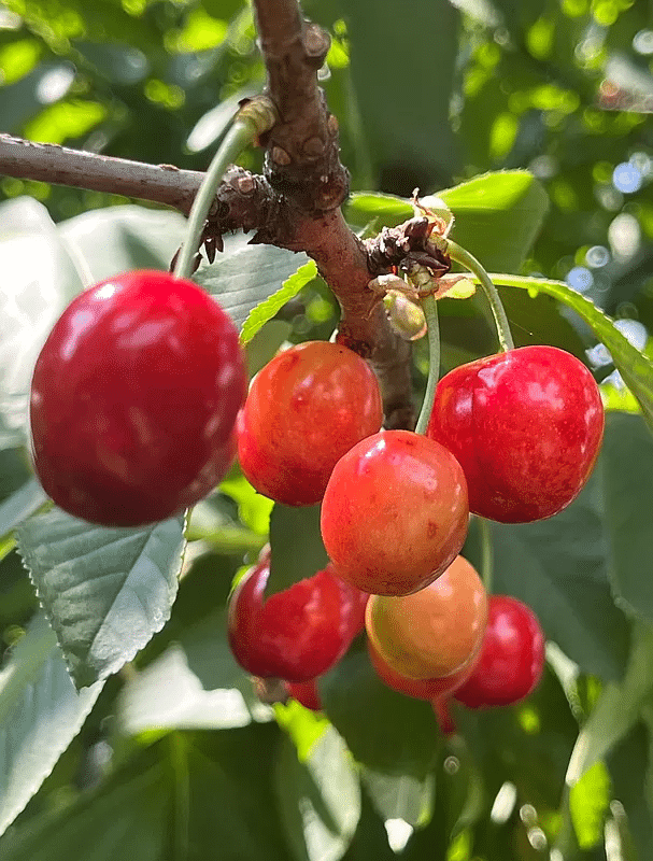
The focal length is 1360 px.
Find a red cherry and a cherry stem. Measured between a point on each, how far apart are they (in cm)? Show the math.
Red cherry: at (136, 400), depth ~ 11.6 cm
Cherry stem: at (217, 167), depth ~ 13.3 cm
Offset in the image plane ~ 2.4 cm
Depth offset = 13.3 - 11.6 = 1.7 cm
Distance = sqrt(offset in the image plane**2 + depth offset**2) = sqrt(2.4**2 + 1.7**2) = 2.9 cm
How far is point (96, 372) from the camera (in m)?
0.116
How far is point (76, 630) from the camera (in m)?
0.186
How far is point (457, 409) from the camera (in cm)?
15.7
